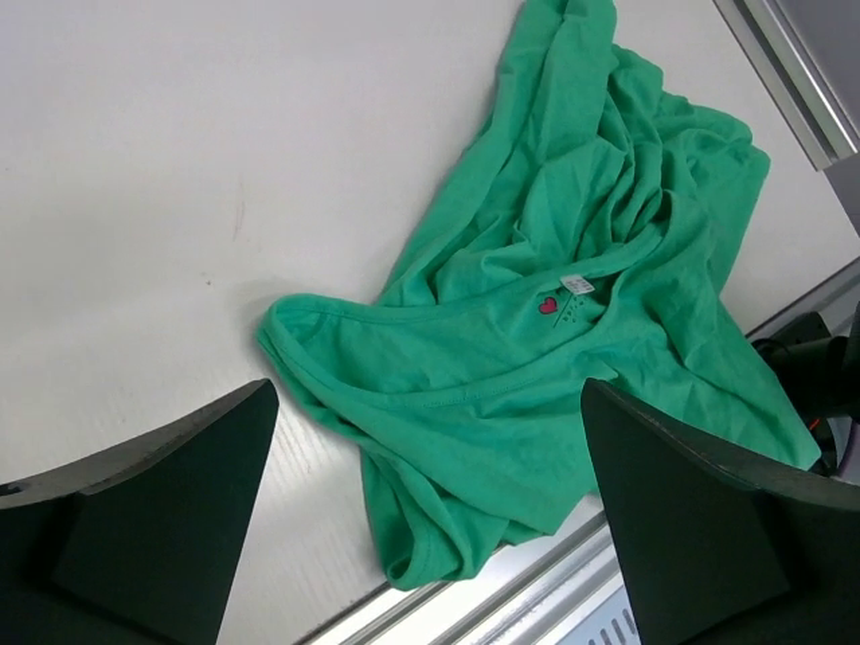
distance camera to the cloth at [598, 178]	15.8in.
the cloth left/right from fingers	5.0in to the right.
